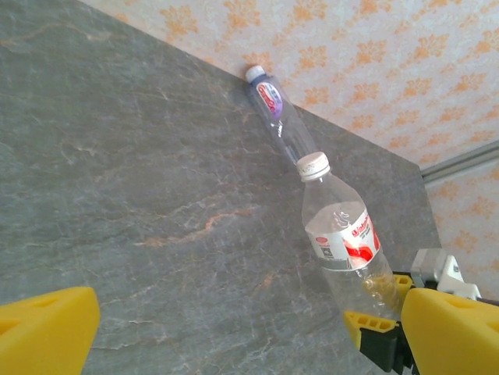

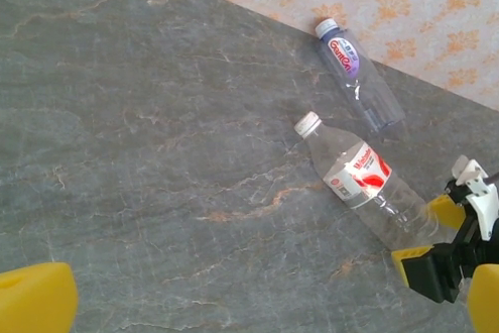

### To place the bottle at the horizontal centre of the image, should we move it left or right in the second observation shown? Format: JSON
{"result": "left"}

